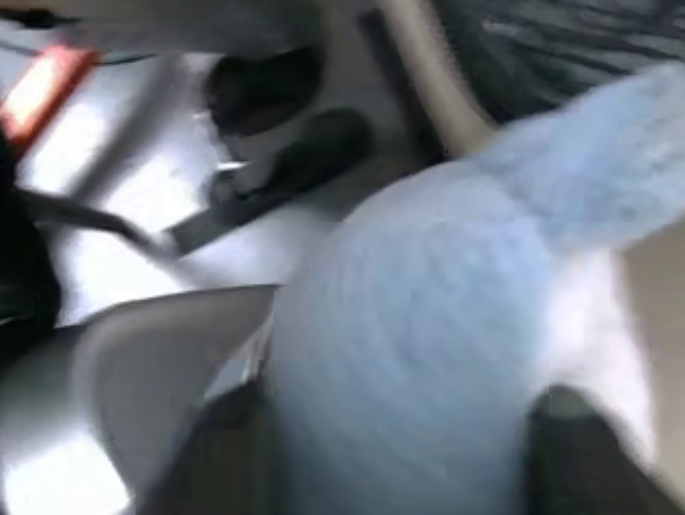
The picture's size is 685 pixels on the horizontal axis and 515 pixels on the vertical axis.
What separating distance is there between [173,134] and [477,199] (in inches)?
34.53

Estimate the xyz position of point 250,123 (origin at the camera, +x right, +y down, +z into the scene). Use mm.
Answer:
(-89, -127, 826)

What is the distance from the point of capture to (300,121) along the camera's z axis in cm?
84.1

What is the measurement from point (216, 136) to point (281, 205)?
9.8 cm

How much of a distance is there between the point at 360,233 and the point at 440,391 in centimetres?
1.9

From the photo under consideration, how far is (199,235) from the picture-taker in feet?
2.939

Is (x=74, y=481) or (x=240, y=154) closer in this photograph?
(x=74, y=481)

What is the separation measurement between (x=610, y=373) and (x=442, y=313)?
25mm

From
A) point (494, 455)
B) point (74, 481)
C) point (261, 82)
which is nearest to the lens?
point (494, 455)

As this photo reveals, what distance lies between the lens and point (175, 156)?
929mm

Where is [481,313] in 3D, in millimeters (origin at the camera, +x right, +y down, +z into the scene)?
(13, 5, 80)

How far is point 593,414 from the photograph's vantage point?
8.3cm

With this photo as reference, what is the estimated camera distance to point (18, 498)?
0.259m

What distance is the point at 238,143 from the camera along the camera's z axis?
846 millimetres

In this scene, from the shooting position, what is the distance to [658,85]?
0.089 metres

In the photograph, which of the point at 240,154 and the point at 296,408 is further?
the point at 240,154

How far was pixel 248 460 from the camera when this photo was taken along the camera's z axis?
7.7 cm

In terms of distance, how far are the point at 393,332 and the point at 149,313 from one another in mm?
239

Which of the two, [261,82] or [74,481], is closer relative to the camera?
[74,481]

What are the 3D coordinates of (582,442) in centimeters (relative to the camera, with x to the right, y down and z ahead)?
(2.2, 1.7, 7.9)

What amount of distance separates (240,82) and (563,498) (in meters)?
0.769

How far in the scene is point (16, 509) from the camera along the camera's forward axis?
0.259 meters

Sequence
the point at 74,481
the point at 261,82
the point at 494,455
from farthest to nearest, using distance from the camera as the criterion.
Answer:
1. the point at 261,82
2. the point at 74,481
3. the point at 494,455
